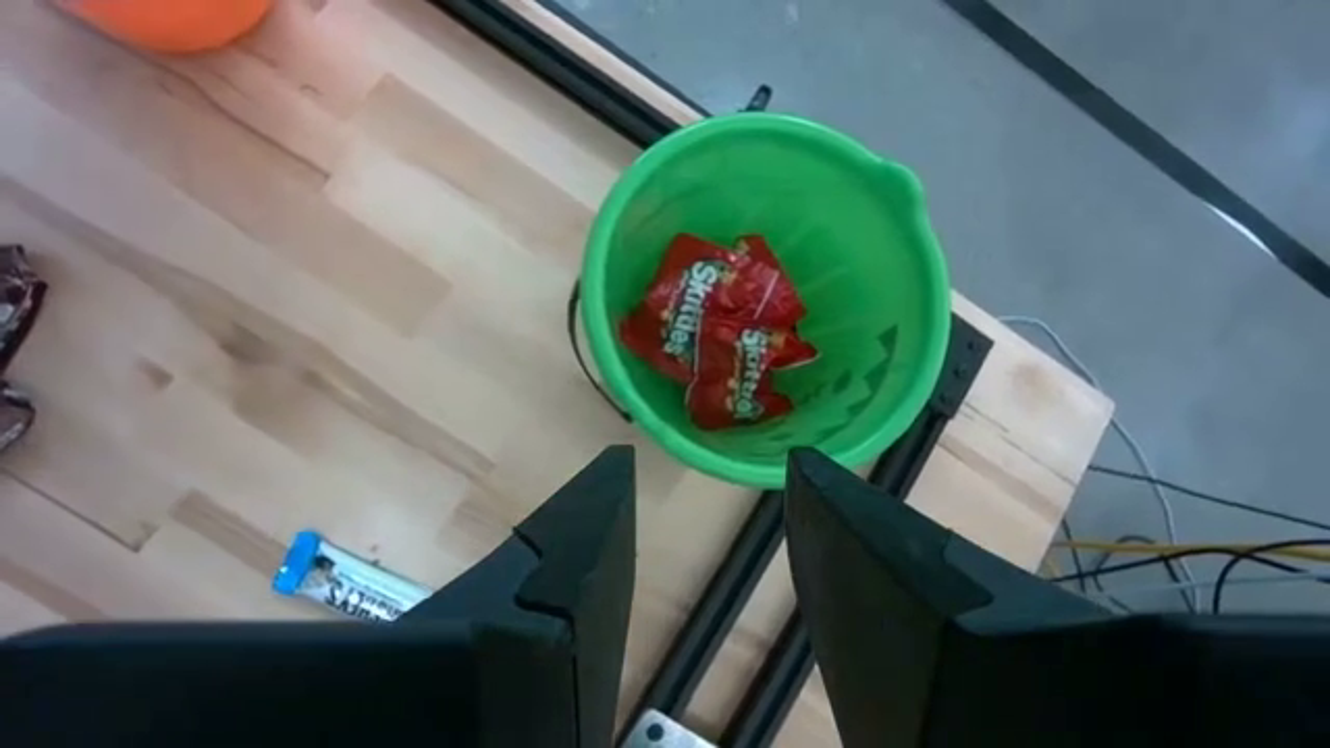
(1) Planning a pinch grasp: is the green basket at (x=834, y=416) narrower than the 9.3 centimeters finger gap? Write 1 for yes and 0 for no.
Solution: 0
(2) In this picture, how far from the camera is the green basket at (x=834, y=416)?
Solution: 33.9 centimeters
